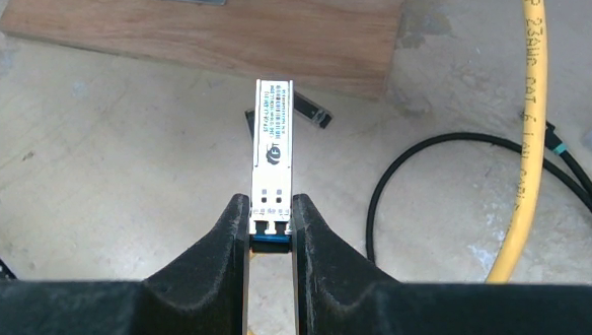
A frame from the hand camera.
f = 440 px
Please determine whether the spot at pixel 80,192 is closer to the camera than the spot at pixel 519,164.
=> no
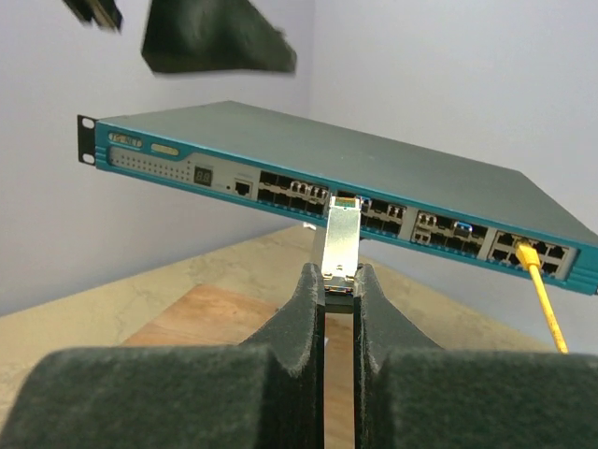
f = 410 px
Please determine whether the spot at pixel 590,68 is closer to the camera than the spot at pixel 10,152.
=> yes
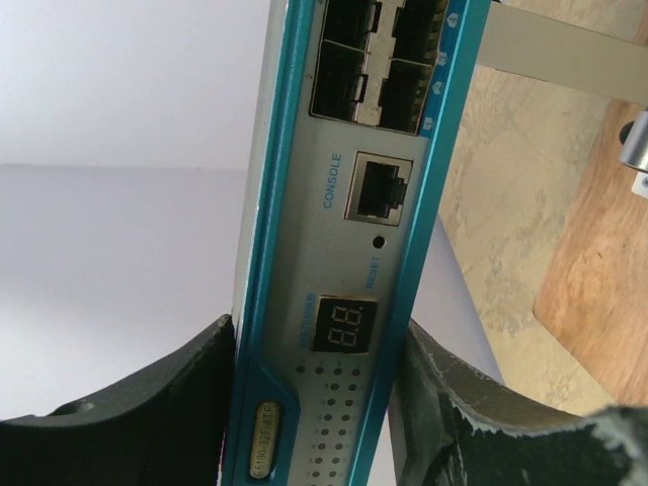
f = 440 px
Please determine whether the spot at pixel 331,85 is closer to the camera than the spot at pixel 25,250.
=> yes
